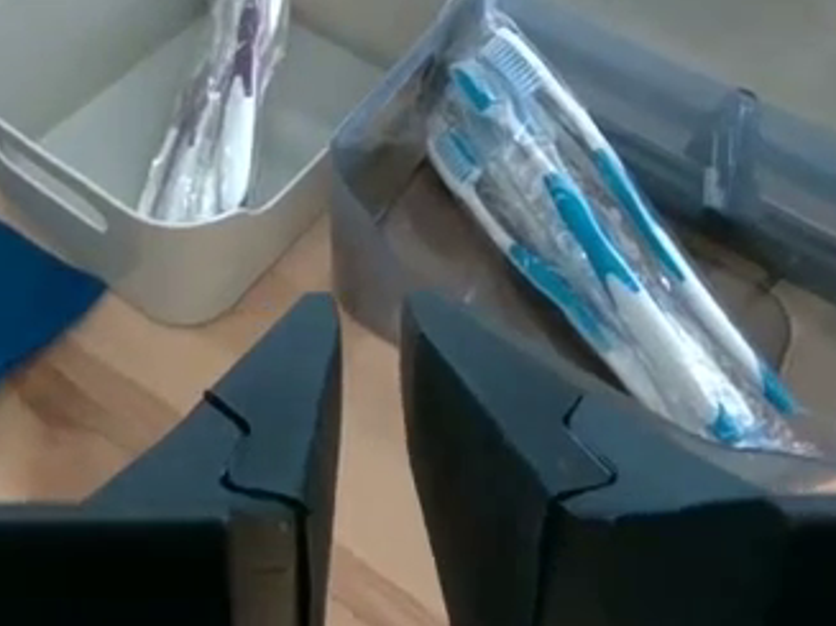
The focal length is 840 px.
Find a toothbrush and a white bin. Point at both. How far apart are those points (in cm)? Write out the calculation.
Toothbrush: pixel (507, 54), depth ≈ 34.4 cm
White bin: pixel (65, 67), depth ≈ 37.3 cm
Offset across the image ≈ 19.1 cm
Depth offset = 37.3 − 34.4 = 2.9 cm
Distance = √(offset across the image² + depth offset²) = √(19.1² + 2.9²) = 19.3 cm
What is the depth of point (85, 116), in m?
0.391
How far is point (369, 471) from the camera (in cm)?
30.1
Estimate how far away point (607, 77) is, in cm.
34.8
